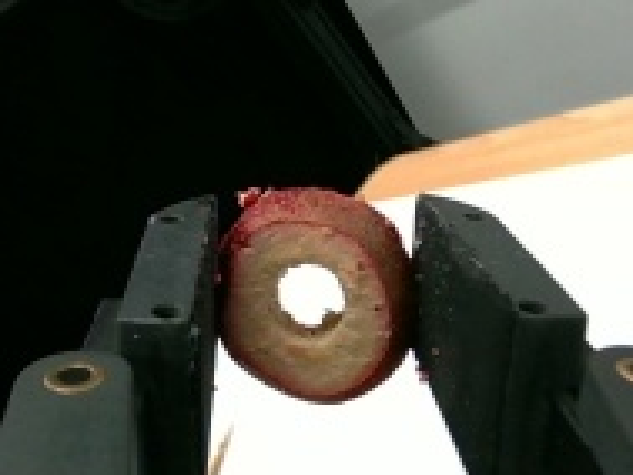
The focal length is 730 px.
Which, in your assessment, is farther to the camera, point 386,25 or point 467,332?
point 386,25

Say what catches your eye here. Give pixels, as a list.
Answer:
- cored fruit ring [316,296]

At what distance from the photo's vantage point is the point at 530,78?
1648mm

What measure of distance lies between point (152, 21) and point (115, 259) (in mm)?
480

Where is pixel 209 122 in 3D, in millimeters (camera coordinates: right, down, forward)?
(-223, -238, 1478)

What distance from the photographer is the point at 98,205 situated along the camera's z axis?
4.309 feet

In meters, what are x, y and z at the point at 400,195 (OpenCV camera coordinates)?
(0.064, -0.033, 0.576)

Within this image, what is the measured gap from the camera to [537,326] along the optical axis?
0.236 feet

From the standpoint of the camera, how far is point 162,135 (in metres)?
1.41

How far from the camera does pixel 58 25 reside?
127.9 centimetres

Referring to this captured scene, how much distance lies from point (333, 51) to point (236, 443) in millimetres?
1184

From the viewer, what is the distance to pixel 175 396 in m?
0.07

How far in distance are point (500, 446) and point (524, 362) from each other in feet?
0.03

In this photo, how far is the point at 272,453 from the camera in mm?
394

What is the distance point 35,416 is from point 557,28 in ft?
5.40

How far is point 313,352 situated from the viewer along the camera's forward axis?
0.10m

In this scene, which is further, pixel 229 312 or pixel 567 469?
pixel 229 312

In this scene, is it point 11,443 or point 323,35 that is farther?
point 323,35
